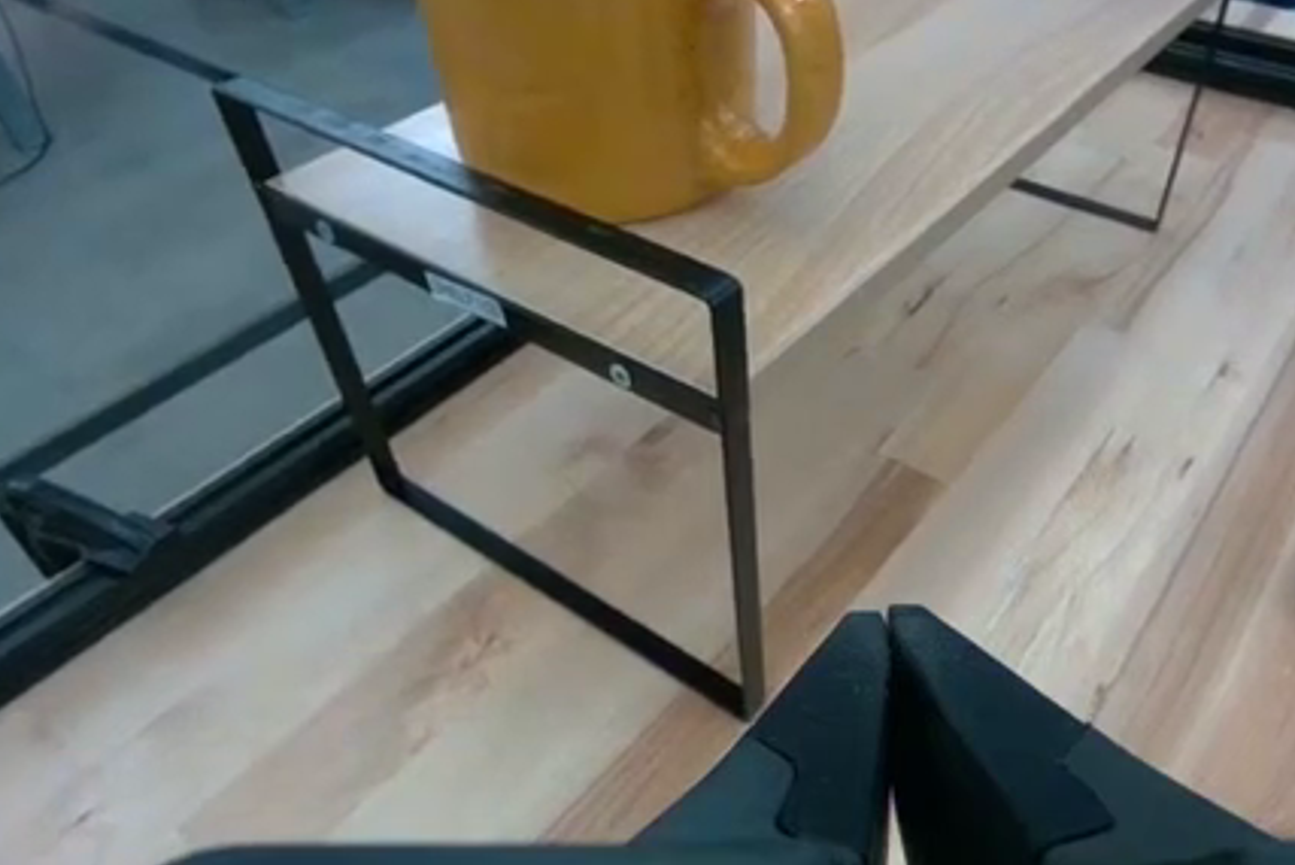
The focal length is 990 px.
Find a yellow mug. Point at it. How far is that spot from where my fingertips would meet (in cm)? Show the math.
Where the fingertips would meet: at (880, 652), depth: about 11.0 cm
Yellow mug: at (586, 16), depth: about 25.6 cm
Ahead = object depth - fingertip depth = 25.6 - 11.0 = 14.6 cm
Right of the fingertips: about -6.3 cm
Down from the fingertips: about -14.0 cm
Straight-line distance = sqrt(ahead^2 + right^2 + down^2) = sqrt(14.6^2 + (-6.3)^2 + (-14.0)^2) = 21.2 cm
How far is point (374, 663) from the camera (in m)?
0.37
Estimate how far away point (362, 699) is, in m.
0.36
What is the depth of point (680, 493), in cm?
43.3
